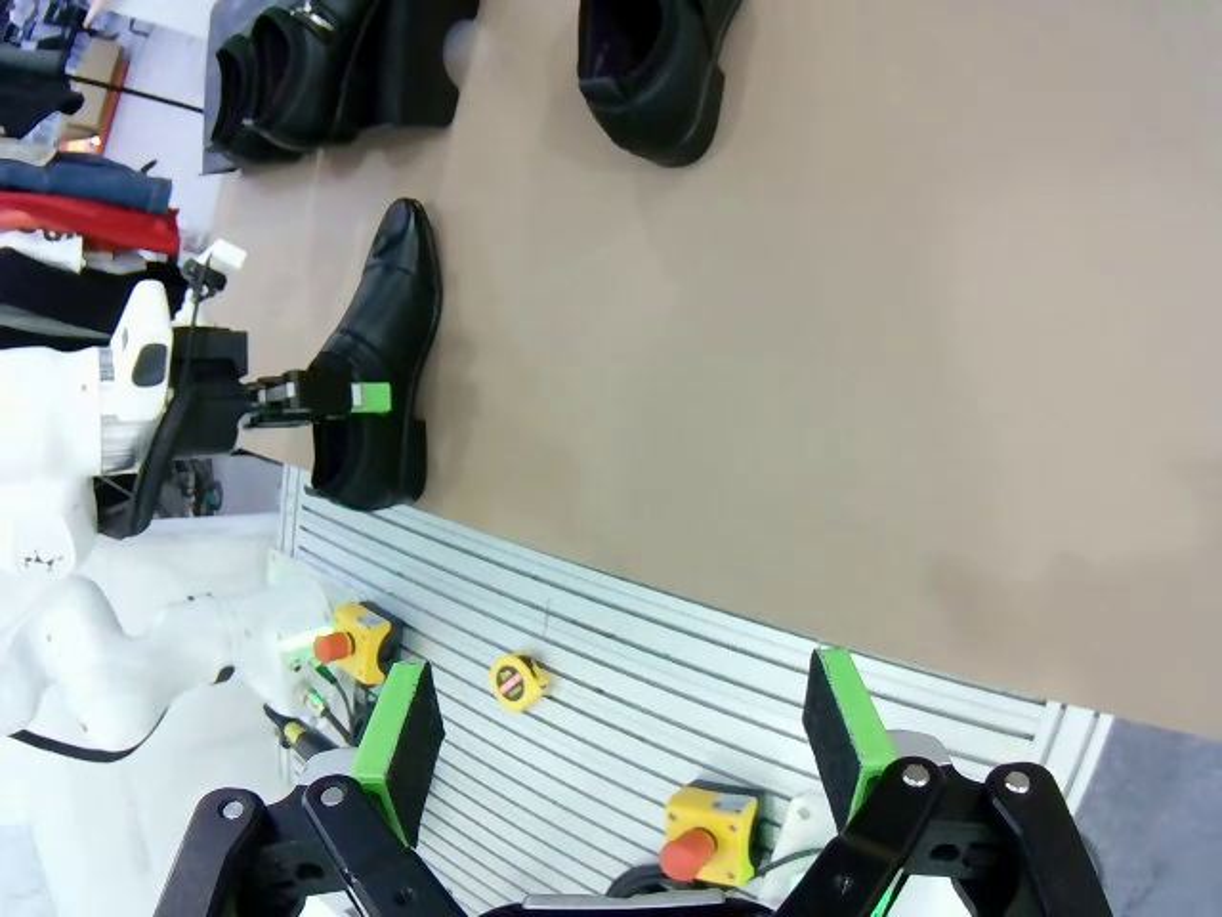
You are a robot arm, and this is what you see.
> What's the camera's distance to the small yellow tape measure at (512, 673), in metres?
Maybe 0.703 m.
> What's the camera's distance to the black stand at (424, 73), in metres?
Maybe 0.525 m.
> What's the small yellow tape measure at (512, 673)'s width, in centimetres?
6.2 cm
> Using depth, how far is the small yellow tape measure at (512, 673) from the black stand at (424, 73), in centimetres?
Roughly 59.4 cm in a straight line.
